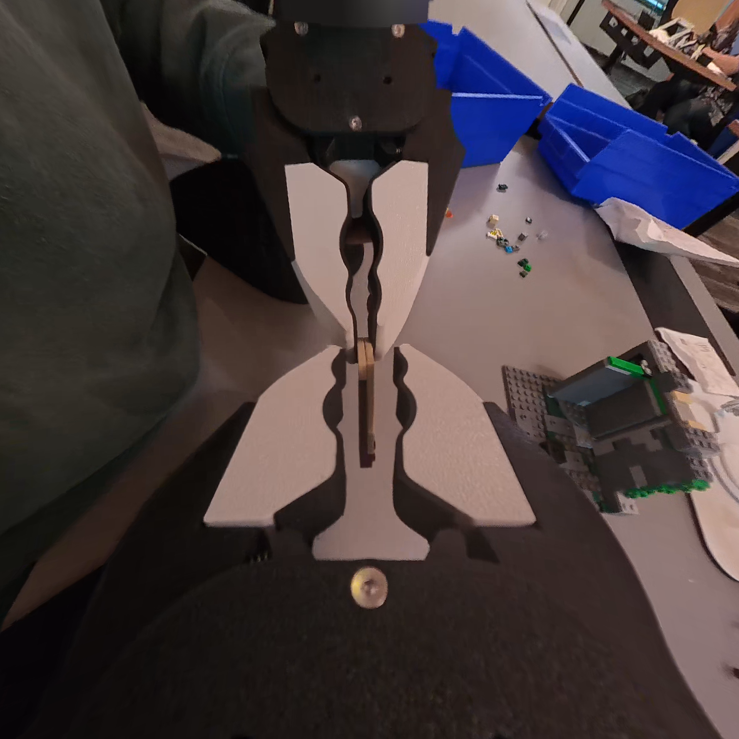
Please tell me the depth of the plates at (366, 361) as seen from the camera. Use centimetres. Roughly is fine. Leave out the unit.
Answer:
14
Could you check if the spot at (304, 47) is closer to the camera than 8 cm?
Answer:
no
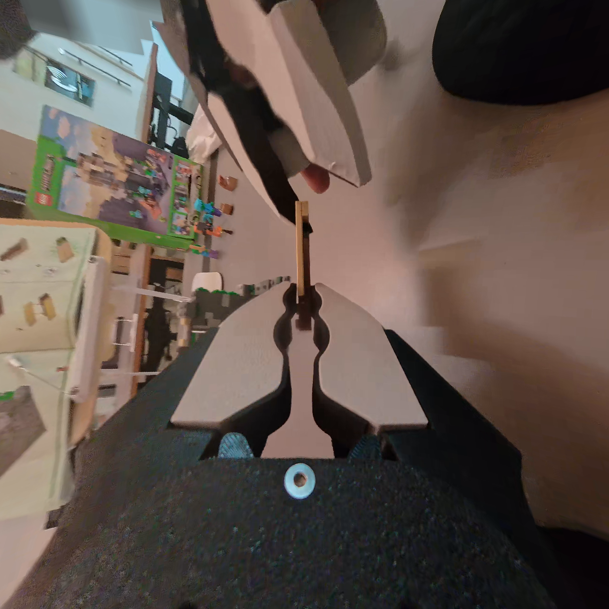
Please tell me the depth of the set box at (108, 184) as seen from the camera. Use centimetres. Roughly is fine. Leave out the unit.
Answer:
49
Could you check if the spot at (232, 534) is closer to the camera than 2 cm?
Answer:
no
